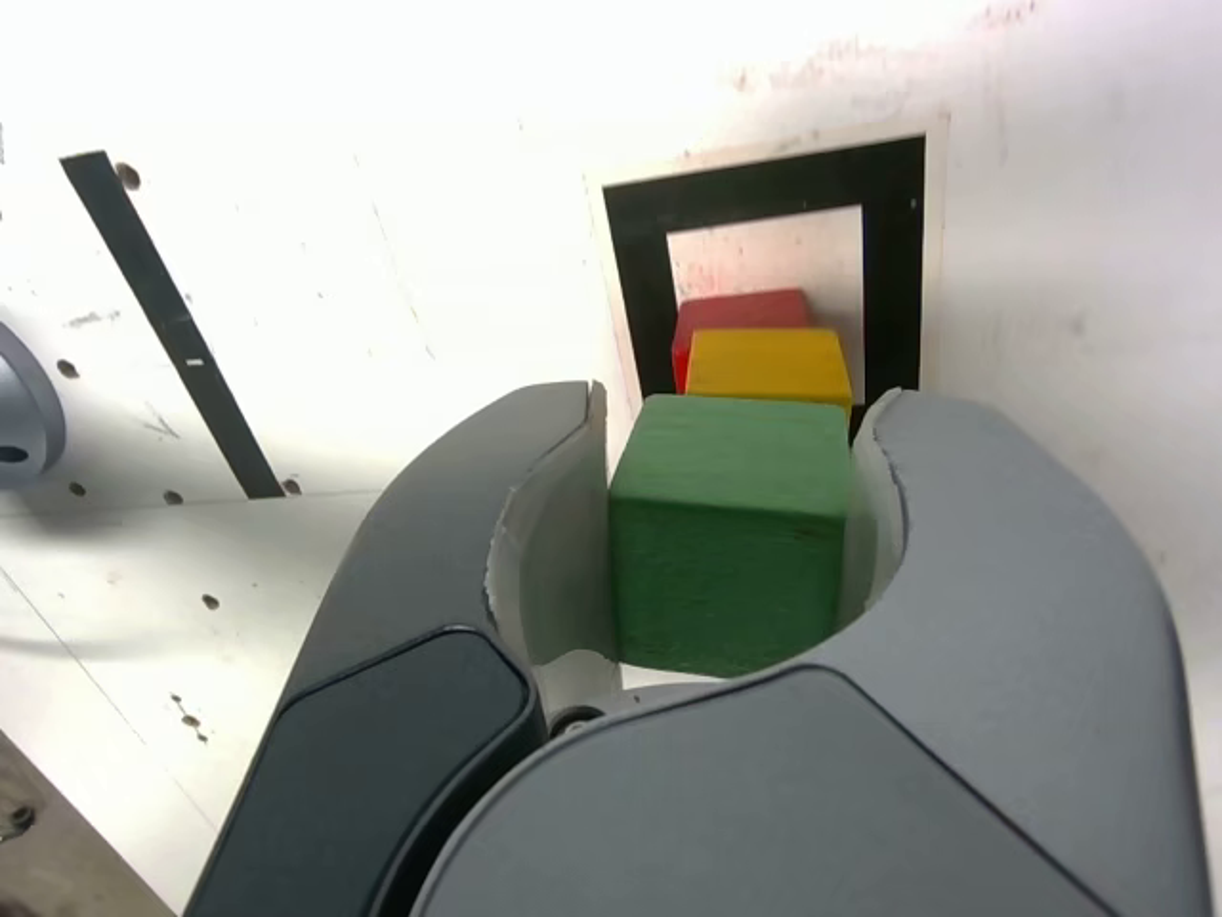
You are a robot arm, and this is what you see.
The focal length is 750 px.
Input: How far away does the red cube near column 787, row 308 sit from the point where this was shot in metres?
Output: 0.238 m
